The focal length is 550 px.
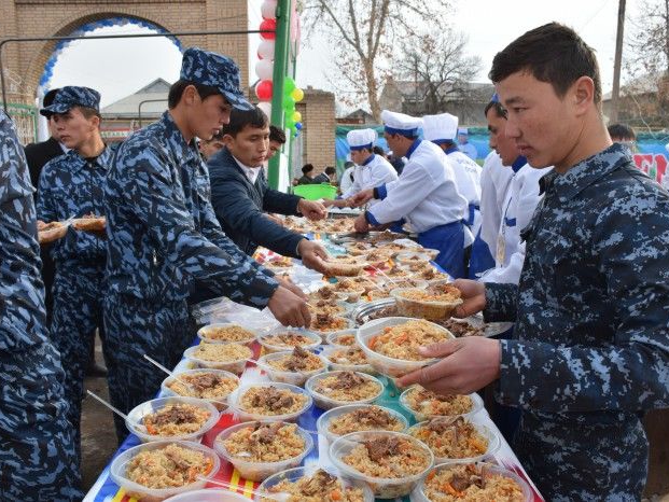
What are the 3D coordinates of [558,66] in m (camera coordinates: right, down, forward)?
(0.55, -0.46, 1.37)

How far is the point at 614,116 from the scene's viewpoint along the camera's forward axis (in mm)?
15782

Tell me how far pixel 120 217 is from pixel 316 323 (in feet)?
3.31

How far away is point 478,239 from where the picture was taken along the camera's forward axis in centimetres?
489

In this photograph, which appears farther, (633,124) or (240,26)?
(633,124)

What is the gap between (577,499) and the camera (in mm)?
1497

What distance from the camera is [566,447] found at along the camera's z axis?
1486 millimetres

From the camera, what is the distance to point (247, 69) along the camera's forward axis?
572 inches

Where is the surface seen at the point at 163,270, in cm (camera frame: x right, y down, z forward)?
(-75, 9, 242)

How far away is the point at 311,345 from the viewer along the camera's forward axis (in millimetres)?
2365

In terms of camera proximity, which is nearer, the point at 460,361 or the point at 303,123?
the point at 460,361

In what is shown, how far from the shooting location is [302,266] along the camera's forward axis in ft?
14.2

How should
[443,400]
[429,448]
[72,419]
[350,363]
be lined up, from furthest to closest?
[72,419]
[350,363]
[443,400]
[429,448]

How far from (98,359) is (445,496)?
495 centimetres

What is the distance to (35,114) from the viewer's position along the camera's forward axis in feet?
39.3

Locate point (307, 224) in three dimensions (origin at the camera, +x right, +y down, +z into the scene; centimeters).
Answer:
(-32, -32, 662)

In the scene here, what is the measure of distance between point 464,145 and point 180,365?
44.9ft

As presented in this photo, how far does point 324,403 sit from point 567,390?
0.87 m

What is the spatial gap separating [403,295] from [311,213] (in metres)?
2.21

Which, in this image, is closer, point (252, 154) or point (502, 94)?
point (502, 94)

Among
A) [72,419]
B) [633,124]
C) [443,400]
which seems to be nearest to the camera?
[443,400]

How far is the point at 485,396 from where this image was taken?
11.0 feet

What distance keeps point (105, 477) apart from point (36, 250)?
75 cm
